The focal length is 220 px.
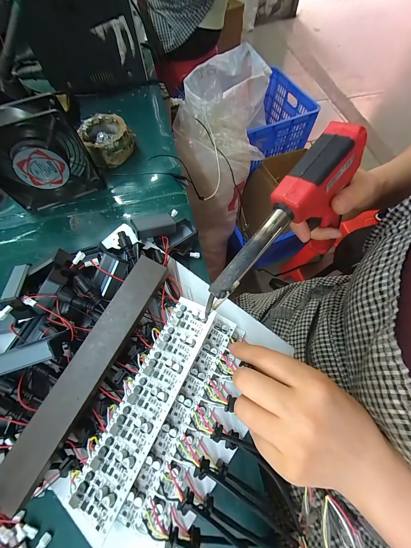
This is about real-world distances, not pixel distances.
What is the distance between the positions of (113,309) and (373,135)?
2092 mm

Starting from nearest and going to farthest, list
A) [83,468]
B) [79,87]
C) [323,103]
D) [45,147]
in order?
[83,468], [45,147], [79,87], [323,103]

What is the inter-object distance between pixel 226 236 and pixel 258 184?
1.143ft

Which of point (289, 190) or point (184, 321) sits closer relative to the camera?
point (289, 190)

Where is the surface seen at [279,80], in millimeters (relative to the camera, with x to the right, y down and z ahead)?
(364, -950, 1082)

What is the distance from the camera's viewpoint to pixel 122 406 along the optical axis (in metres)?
0.18

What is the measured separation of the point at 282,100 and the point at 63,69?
43.99 inches

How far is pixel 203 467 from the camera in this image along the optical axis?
16.8 cm

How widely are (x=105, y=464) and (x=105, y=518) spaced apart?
0.096 ft

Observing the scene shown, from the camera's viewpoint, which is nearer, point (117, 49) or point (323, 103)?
point (117, 49)

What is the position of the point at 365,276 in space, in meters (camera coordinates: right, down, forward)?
(0.143, 0.002, 0.197)

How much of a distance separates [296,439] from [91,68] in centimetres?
63.2

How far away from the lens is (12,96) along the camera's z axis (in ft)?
1.20

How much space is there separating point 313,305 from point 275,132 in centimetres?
93.6

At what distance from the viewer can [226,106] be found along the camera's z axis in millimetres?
689

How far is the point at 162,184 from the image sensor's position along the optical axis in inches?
14.15

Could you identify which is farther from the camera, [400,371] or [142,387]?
[142,387]

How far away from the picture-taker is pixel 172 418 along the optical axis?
0.19 m

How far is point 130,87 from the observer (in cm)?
45.3

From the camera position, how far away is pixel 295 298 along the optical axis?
41.2 centimetres

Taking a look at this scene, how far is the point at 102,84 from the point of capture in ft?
1.46

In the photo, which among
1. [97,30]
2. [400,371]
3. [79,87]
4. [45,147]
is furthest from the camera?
[79,87]

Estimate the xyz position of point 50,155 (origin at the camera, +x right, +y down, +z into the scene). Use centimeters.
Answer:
(-20.0, -15.2, 28.4)
